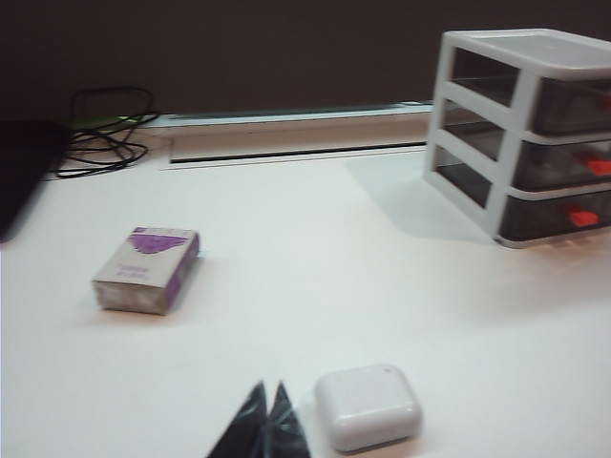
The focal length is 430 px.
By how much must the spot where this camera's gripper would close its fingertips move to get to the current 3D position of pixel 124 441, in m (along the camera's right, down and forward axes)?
(-0.094, 0.078, 0.144)

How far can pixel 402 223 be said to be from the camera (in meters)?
0.44

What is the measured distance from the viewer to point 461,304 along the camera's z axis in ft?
1.10

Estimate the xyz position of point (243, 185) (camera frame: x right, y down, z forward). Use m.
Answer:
(-0.082, -0.052, 0.506)

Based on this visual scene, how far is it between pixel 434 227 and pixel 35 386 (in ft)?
1.14

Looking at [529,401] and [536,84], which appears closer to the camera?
[529,401]

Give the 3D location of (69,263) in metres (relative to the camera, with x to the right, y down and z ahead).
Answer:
(-0.210, 0.029, 0.374)

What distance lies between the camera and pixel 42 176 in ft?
1.63

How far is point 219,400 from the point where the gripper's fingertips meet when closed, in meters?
0.18

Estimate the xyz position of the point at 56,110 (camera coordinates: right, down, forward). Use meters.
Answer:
(-0.361, -0.169, 0.613)

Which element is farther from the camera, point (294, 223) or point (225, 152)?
point (225, 152)

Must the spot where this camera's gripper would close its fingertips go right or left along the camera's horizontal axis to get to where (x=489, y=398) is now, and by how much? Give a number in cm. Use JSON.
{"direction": "right", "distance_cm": 11.6}

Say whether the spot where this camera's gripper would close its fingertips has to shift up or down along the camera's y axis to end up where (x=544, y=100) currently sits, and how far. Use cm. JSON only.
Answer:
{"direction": "up", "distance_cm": 13.8}

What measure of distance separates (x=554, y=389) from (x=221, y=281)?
9.73 inches

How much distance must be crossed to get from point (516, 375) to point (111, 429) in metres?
0.25

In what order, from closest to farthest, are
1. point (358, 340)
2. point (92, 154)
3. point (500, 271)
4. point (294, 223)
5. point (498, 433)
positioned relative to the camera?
point (498, 433)
point (358, 340)
point (500, 271)
point (294, 223)
point (92, 154)

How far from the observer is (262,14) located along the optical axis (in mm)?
600

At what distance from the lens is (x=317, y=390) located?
0.25 metres

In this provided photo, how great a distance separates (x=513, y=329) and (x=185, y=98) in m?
0.54

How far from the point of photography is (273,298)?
339 millimetres

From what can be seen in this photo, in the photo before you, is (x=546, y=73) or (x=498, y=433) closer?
(x=498, y=433)

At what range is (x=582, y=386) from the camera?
271 millimetres

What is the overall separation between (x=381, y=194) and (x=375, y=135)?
187mm

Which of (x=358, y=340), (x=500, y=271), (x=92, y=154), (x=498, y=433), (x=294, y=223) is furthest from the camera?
(x=92, y=154)

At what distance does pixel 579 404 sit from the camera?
26.1 cm

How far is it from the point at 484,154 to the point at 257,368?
29.3 centimetres

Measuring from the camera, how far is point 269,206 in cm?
46.4
